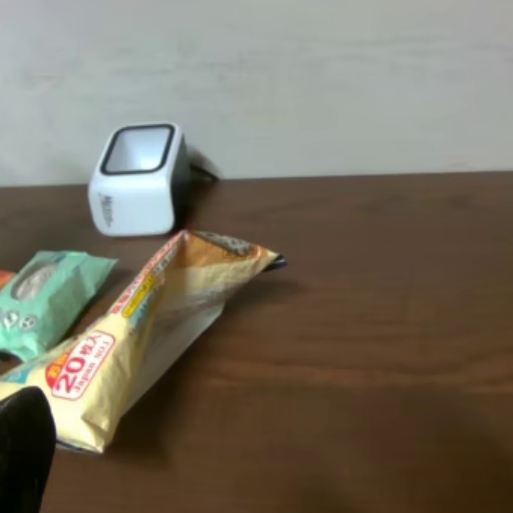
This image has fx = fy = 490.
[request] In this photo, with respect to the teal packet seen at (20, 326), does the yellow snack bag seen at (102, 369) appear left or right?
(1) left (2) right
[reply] 2
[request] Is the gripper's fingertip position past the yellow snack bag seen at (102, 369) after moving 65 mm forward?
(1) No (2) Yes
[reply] 1
